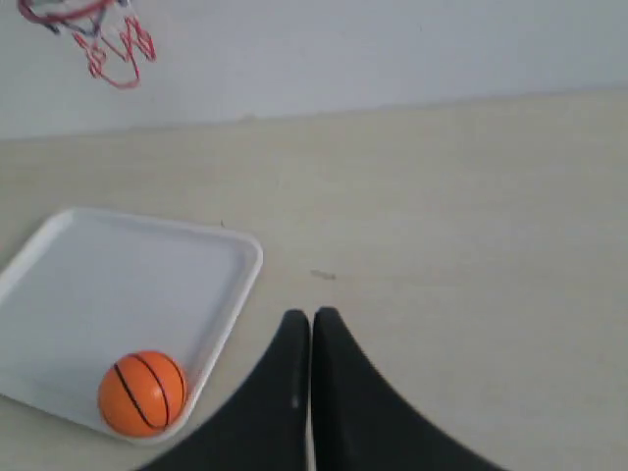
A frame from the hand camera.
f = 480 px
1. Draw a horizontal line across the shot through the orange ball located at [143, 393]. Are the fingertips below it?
No
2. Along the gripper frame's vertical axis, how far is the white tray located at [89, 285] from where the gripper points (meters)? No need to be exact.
Down: 0.15 meters
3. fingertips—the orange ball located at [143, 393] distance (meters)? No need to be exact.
~0.24 meters
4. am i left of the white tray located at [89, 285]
No
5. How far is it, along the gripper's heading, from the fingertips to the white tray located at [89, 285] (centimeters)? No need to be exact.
~32 centimeters
